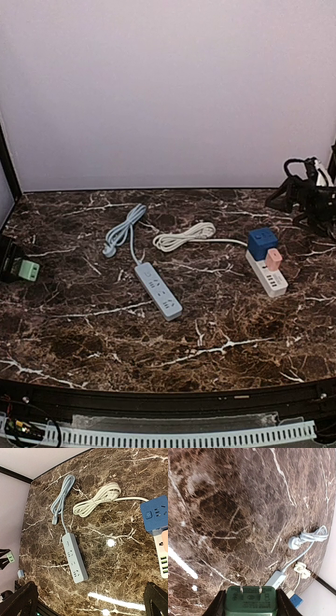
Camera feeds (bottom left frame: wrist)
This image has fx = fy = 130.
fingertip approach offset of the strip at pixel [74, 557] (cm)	26.5
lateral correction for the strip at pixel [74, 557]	left
